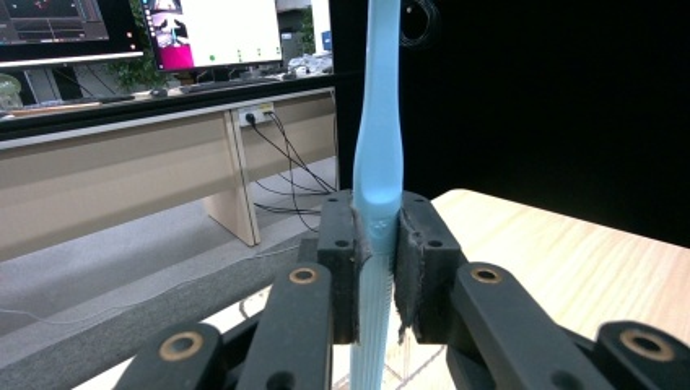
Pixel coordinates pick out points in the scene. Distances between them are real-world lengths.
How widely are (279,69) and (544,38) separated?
4.313 feet

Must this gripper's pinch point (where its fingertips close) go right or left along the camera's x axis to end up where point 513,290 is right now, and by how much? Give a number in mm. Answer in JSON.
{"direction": "right", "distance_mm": 22}

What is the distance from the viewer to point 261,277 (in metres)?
1.566

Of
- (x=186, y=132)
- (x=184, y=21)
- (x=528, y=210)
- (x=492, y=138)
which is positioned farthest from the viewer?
(x=184, y=21)

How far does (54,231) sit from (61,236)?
0.087ft

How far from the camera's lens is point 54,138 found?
3.687 feet

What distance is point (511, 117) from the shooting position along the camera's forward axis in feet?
3.490

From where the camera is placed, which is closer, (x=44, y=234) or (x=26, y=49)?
(x=44, y=234)

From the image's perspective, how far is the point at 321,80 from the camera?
118.1 centimetres

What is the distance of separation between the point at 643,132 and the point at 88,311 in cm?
194.6

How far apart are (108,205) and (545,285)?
142.0 centimetres

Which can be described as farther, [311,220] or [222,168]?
[311,220]

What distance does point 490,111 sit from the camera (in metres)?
1.115

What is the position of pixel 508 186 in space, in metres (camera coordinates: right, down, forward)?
(0.529, -0.031, 1.140)

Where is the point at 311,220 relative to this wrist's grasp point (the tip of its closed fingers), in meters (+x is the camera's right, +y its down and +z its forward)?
(-0.198, 0.132, 1.889)

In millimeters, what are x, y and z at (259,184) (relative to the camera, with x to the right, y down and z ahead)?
(-515, -67, 2131)

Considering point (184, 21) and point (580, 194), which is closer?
point (580, 194)

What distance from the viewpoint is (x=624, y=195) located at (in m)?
0.892

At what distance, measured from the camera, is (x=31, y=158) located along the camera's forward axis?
3.636 ft

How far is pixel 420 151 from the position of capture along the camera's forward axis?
1402 millimetres

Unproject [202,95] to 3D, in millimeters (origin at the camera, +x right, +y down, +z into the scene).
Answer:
(-374, -264, 925)

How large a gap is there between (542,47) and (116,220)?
1.528m

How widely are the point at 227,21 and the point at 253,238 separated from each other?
102.5 centimetres

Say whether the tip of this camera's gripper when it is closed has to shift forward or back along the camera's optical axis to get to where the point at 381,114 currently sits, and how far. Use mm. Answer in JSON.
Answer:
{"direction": "back", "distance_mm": 31}

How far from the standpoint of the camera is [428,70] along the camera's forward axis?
125.5 centimetres

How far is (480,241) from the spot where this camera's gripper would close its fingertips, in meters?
0.401

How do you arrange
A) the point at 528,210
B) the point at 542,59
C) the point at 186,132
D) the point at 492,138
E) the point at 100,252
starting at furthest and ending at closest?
the point at 100,252
the point at 186,132
the point at 492,138
the point at 542,59
the point at 528,210
